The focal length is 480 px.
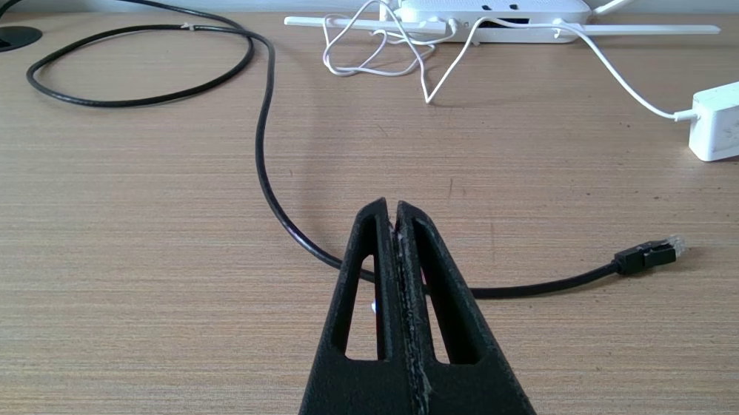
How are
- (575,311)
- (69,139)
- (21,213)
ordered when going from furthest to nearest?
(69,139) → (21,213) → (575,311)

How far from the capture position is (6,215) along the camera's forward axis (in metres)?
0.308

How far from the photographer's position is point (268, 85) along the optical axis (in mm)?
442

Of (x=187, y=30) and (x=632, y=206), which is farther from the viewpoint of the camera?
(x=187, y=30)

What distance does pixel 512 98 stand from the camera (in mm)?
449

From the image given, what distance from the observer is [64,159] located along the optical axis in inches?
14.14

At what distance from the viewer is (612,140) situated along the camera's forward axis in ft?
1.299

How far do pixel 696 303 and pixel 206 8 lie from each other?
2.022ft

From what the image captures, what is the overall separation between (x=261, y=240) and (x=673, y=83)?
1.378 ft

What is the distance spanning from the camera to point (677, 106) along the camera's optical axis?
43.8cm

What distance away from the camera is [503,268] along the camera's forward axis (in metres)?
0.284

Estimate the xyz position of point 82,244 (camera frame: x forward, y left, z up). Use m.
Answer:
(0.289, 0.179, -0.023)

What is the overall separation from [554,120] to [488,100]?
0.060 meters

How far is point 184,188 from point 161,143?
6.7cm

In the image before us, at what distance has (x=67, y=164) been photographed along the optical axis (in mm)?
354

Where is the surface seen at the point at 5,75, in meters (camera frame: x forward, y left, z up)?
(0.468, 0.363, 0.132)

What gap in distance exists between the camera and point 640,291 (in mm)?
268

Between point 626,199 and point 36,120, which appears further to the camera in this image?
point 36,120

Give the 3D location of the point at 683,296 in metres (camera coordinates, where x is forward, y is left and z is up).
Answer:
(0.266, -0.172, -0.049)

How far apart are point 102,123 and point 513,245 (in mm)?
345

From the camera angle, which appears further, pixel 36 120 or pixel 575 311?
pixel 36 120

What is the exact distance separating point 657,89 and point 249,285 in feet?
1.373

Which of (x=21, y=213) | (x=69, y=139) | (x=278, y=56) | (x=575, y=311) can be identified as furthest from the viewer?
(x=278, y=56)
